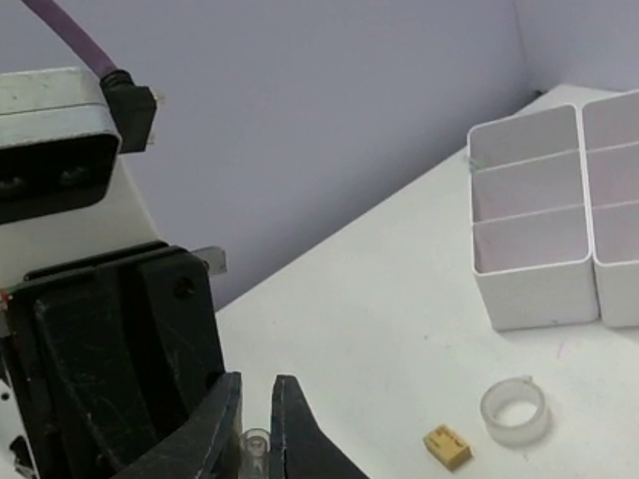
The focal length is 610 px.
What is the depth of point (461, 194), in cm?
74.3
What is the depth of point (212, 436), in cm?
10.0
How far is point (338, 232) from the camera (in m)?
0.809
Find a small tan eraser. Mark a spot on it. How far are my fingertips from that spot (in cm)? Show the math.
Where the fingertips would meet: pixel (258, 391), depth ≈ 14.9 cm
Small tan eraser: pixel (444, 444), depth ≈ 47.7 cm
Forward = object depth − fingertip depth = 47.7 − 14.9 = 32.8 cm
Right of the fingertips ≈ 13.4 cm
Down from the fingertips ≈ 8.4 cm
Total distance = √(forward² + right² + down²) = √(32.8² + 13.4² + 8.4²) = 36.4 cm
